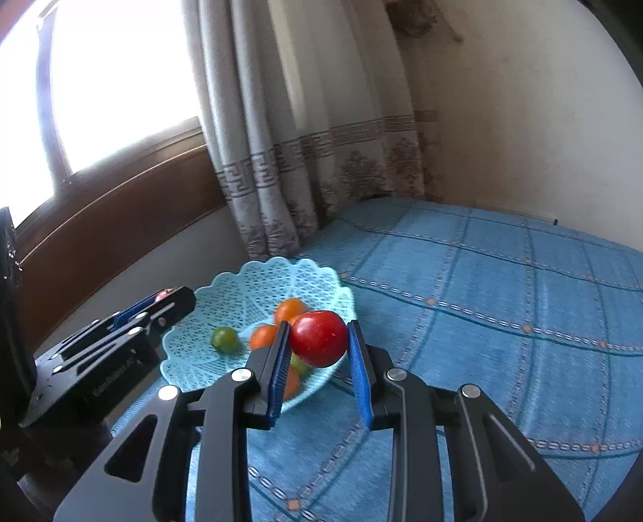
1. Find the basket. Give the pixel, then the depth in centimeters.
[256, 289], 32.8 cm
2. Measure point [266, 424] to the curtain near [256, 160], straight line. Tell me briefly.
roughly 30.6 cm
